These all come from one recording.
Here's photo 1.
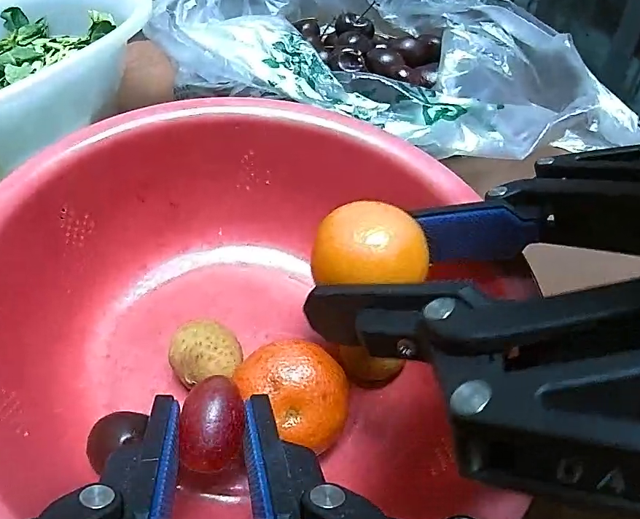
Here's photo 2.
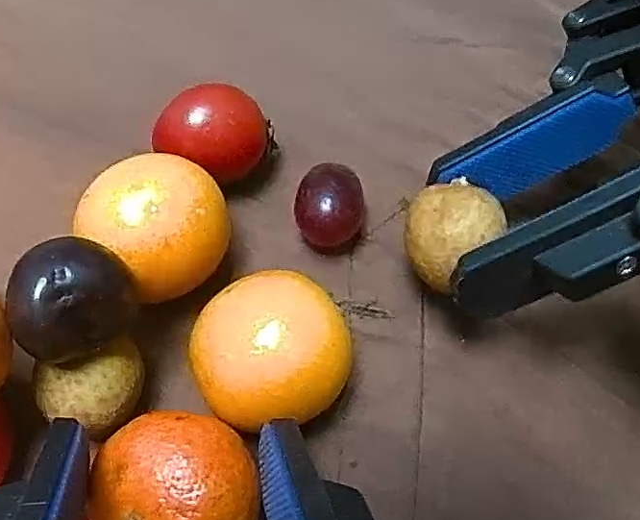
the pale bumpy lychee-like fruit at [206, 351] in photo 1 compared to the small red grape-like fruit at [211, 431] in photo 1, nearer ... the small red grape-like fruit
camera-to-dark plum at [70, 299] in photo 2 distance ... 10.9 centimeters
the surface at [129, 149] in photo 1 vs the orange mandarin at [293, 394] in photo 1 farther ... the surface at [129, 149] in photo 1
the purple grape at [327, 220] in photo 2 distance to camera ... 15.3 centimeters
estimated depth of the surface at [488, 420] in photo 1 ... 6.8 centimeters
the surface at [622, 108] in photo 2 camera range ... 13.6 centimeters
